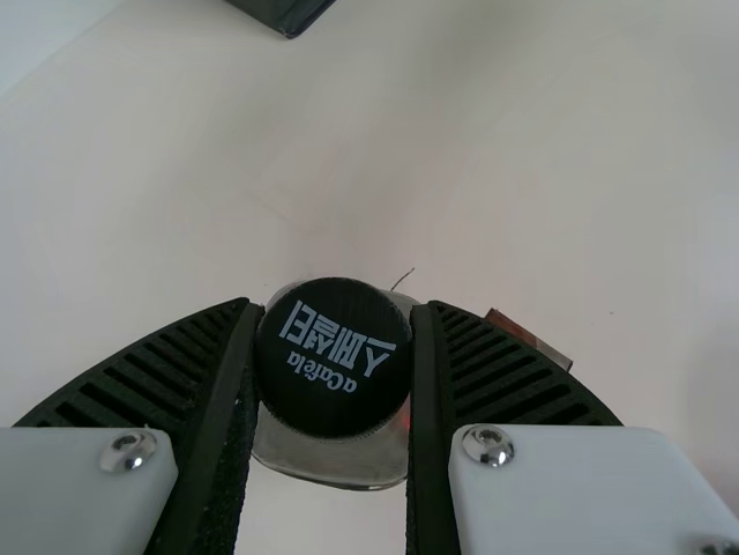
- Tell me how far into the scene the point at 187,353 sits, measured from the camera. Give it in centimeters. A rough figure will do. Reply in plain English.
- The point at 187,353 appears at a camera distance of 10 centimeters.
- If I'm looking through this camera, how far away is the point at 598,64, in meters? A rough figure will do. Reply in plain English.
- The camera is separated from the point at 598,64 by 0.36 meters.
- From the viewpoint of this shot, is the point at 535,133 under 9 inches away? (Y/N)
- N
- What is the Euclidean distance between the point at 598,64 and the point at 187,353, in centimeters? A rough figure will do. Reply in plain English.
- As the crow flies, the point at 598,64 to the point at 187,353 is 39 centimeters.
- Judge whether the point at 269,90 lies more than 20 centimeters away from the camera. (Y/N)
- Y
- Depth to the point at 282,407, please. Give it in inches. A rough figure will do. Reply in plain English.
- From where the picture was taken, the point at 282,407 is about 4 inches away.
